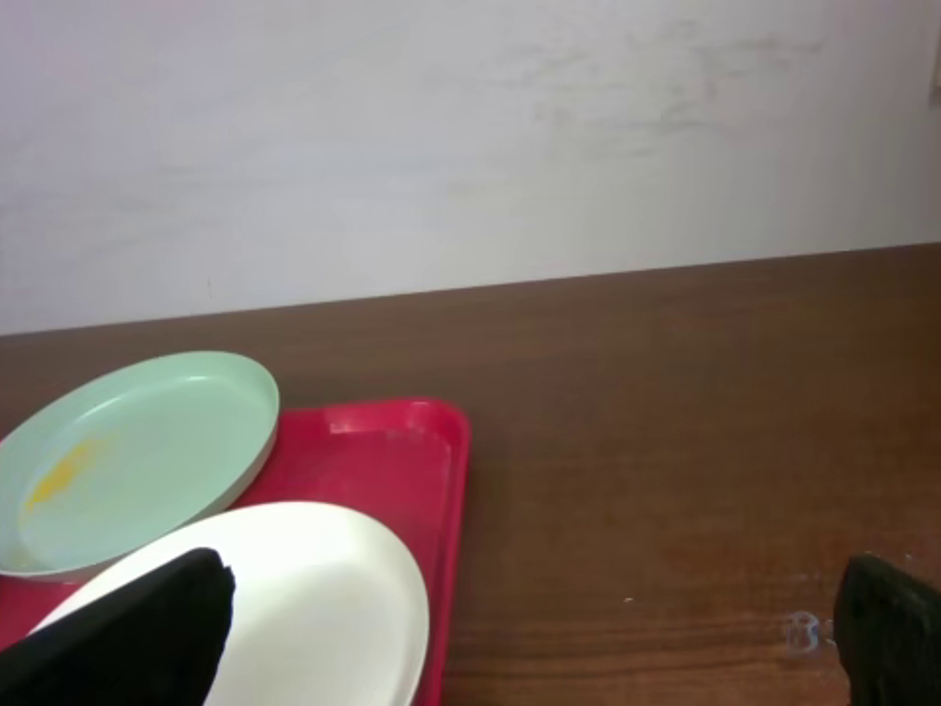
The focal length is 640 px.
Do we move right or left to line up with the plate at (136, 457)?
left
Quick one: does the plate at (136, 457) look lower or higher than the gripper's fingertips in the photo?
higher
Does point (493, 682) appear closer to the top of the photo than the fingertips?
no
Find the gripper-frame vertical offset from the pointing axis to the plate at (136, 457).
down by 16.7cm
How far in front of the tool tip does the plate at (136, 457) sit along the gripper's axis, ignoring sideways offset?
approx. 27.6cm
